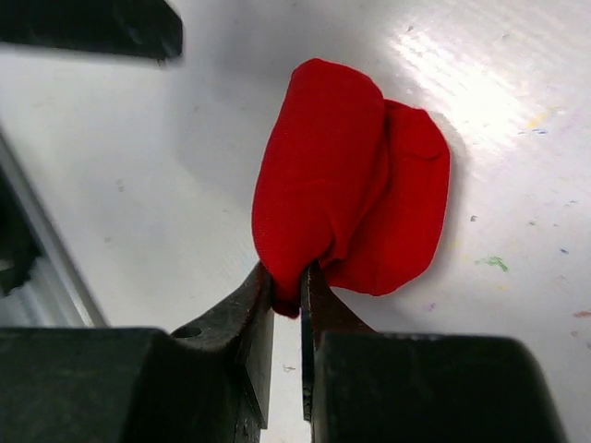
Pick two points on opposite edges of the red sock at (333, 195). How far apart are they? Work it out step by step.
True size ≈ 6.7 cm
Opposite edges: (259, 175), (442, 225)
Apparent size = √((442 − 259)² + (225 − 175)²) = 190 px
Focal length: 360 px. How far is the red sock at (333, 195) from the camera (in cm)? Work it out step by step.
Distance from the camera = focal length × true size / apparent size = 360 × 6.7 / 190 = 12.7 cm
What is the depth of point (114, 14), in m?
0.099
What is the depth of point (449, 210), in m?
0.138
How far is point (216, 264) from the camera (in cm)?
20.1
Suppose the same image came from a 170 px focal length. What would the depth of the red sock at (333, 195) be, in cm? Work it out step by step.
Distance from the camera = focal length × true size / apparent size = 170 × 6.7 / 190 = 6.0 cm
